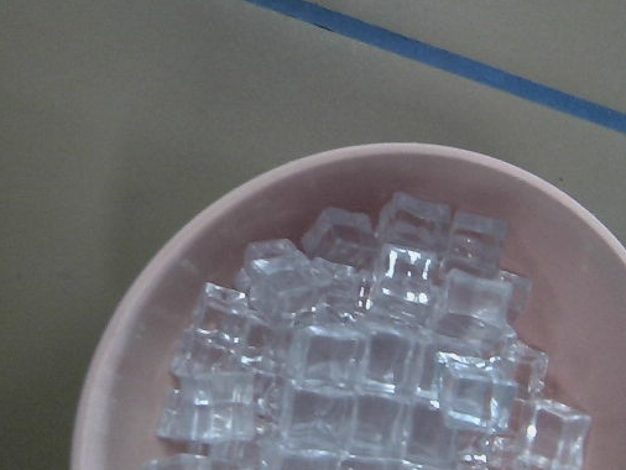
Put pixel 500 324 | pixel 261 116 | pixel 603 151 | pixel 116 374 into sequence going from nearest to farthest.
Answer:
pixel 116 374, pixel 500 324, pixel 261 116, pixel 603 151

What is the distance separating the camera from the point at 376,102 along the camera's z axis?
283mm

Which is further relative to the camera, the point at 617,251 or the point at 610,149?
the point at 610,149

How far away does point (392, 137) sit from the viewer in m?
0.285

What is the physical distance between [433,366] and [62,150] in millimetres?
191

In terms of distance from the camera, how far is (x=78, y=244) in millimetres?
265

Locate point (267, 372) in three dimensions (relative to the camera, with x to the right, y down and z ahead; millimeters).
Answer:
(-18, 53, 224)

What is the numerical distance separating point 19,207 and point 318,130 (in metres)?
0.145

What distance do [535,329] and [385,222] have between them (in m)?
0.084

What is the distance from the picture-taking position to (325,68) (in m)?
0.279

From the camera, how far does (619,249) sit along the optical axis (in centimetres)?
19.6

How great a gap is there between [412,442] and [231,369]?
0.254 ft

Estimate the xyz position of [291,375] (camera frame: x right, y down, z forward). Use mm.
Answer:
(-8, 54, 223)

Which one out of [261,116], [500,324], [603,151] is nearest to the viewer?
[500,324]

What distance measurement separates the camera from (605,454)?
0.228 m

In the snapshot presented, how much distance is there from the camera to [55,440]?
0.869ft

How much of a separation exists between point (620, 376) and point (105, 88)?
251 mm

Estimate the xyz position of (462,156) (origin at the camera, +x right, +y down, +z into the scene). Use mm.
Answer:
(49, -26, 187)

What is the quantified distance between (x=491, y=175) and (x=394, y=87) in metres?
0.107

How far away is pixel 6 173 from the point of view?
0.853 ft

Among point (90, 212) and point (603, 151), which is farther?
point (603, 151)

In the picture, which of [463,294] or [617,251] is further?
[463,294]

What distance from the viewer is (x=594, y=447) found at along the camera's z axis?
23.3cm
